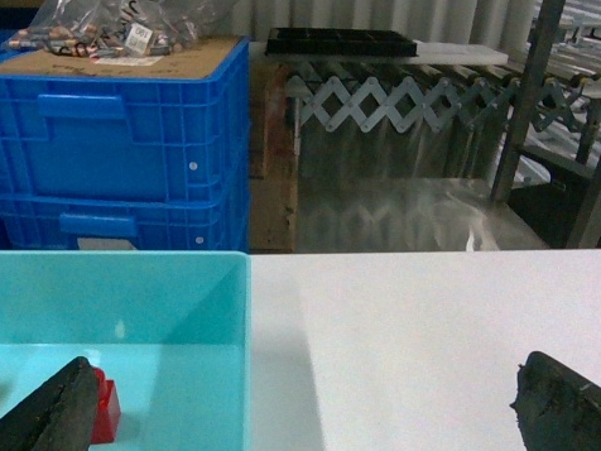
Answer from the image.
* **required lateral move for the red block:** left
* **forward reach from the gripper tips to the red block:** 0.19 m
* **vertical error from the gripper's centerline to the red block, wrist view:** down by 0.22 m
